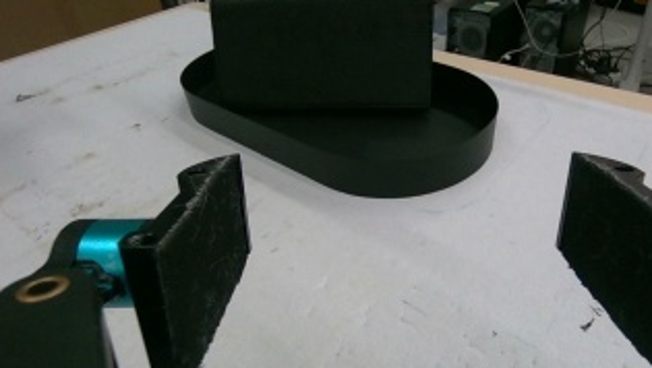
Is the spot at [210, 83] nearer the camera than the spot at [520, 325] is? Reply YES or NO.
NO
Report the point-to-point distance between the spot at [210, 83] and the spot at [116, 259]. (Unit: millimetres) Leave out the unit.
396
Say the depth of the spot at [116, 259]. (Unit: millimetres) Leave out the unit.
85
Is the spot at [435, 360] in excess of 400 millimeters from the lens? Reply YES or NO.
NO
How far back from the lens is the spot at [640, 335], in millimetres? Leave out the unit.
79
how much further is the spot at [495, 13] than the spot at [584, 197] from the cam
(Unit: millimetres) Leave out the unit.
1381
